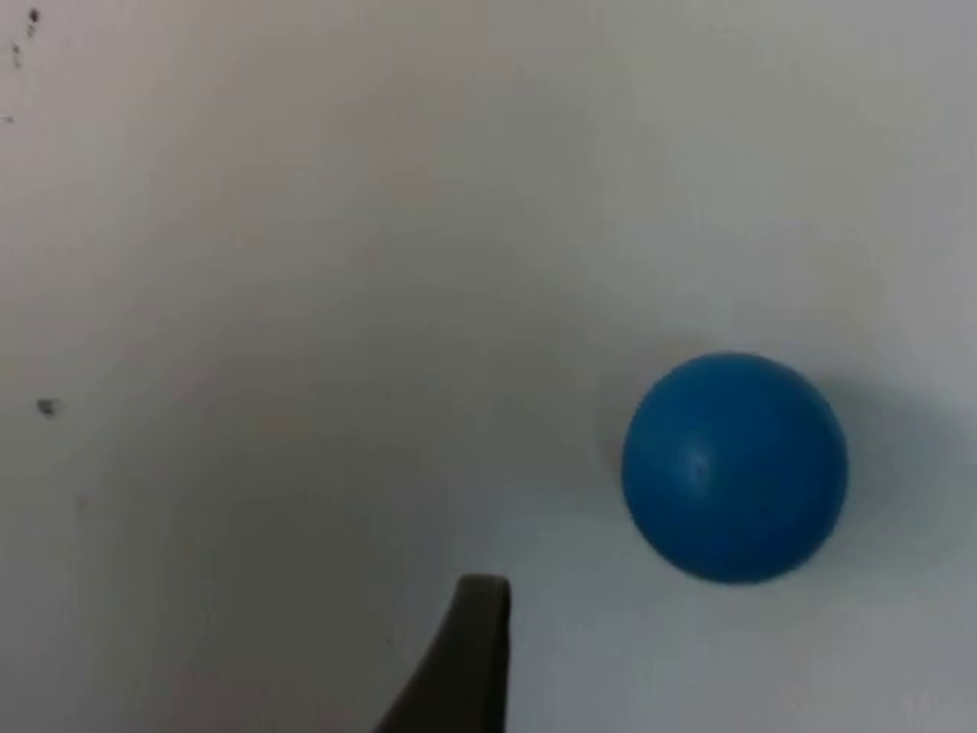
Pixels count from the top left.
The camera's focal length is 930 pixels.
* **the blue ball distance to camera:** 17.1 centimetres.
* **the blue ball width (real):** 4.2 centimetres.
